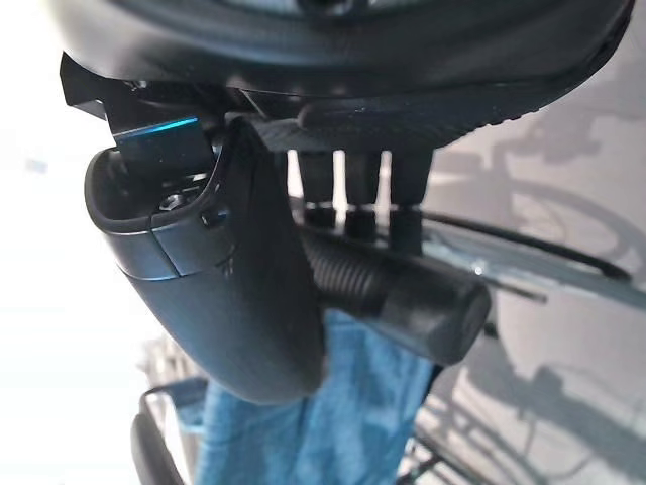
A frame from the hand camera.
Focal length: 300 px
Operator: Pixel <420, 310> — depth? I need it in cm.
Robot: It's roughly 9.3 centimetres from the lens.
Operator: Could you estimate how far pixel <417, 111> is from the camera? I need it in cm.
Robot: 7.2 centimetres.
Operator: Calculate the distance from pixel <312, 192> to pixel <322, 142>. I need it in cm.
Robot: I get 3.9 centimetres.
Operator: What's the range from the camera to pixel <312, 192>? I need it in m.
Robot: Roughly 0.139 metres from the viewpoint.
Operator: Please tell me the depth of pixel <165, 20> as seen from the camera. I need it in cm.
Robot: 4.5 centimetres or so.
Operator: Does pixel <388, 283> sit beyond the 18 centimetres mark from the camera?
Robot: no
